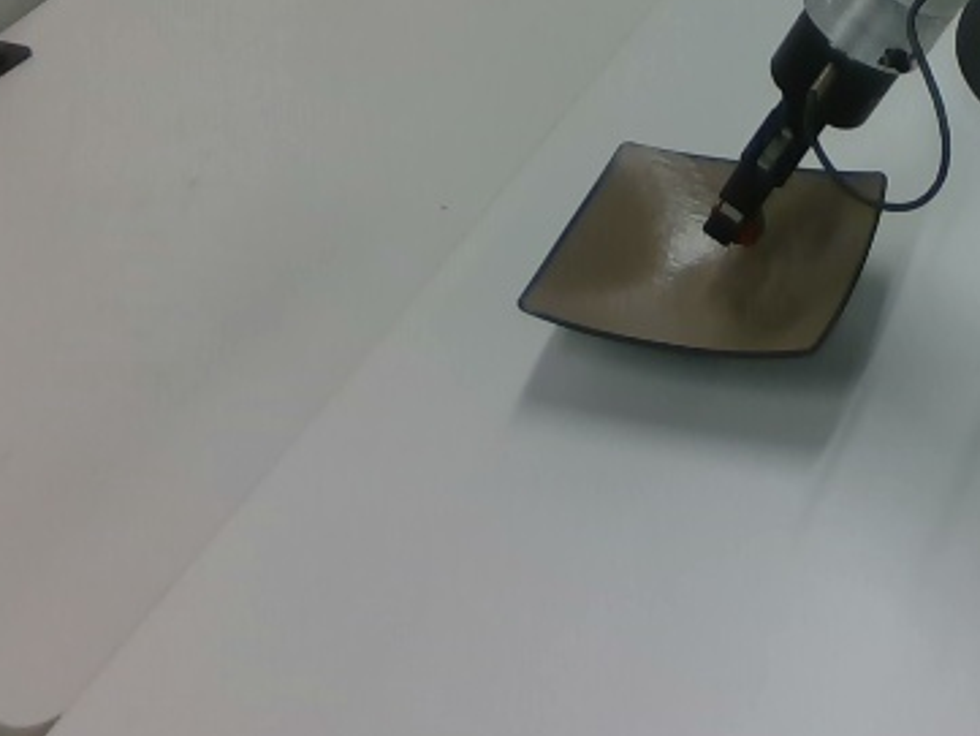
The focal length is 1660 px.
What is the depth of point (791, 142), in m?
1.053
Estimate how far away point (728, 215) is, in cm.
111.1
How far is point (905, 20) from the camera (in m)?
0.993
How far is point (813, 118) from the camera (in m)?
1.047
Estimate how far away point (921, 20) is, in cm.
99.5
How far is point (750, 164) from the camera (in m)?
1.042
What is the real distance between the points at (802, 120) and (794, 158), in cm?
4.0
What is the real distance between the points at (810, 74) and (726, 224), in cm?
13.3
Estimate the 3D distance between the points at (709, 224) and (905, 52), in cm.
19.7
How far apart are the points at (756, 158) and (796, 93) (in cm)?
4.8
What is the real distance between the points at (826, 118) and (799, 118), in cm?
1.7
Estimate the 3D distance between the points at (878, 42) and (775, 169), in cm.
10.5
